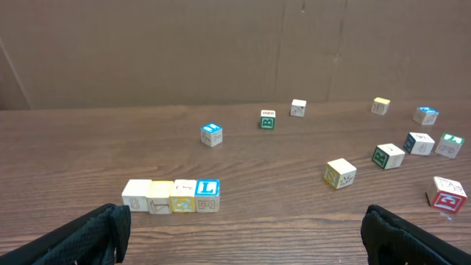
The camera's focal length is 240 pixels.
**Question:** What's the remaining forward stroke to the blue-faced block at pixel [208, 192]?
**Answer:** 163 millimeters

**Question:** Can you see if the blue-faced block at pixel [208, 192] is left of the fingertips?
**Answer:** yep

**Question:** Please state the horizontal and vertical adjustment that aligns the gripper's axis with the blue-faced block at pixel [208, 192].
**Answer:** 34 millimeters left; 124 millimeters down

